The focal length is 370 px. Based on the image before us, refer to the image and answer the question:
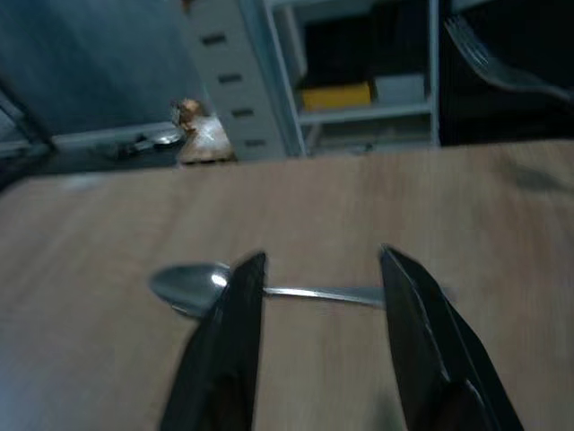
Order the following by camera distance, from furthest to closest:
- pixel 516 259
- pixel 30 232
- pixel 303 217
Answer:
pixel 30 232
pixel 303 217
pixel 516 259

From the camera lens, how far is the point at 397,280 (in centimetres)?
8.9

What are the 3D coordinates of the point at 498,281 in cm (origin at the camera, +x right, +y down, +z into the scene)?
(11.4, 3.7, 20.3)

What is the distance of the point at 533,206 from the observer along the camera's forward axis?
0.229 metres

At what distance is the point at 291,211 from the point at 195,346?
0.709 ft

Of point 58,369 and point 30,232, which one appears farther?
point 30,232

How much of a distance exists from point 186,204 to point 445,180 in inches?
8.54

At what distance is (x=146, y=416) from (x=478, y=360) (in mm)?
201

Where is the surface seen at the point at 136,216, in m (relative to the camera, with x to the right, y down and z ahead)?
(-0.145, 0.003, 0.343)

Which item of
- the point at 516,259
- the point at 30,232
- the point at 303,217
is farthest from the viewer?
the point at 30,232

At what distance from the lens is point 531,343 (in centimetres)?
17.6

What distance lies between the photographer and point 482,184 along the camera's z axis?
252 millimetres

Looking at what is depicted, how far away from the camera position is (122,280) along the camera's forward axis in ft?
0.951

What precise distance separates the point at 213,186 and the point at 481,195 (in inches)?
8.72

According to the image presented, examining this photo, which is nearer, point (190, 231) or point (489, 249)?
point (489, 249)

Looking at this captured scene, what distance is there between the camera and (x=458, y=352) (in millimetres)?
70

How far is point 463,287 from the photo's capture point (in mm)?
207

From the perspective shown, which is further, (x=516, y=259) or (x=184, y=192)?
(x=184, y=192)

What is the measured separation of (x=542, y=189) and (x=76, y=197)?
430mm

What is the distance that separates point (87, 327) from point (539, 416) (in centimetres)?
27.7

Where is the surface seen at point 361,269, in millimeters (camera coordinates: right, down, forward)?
(44, 35, 232)

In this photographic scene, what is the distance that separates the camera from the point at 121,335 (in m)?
0.251

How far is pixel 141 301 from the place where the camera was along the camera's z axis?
0.878 feet
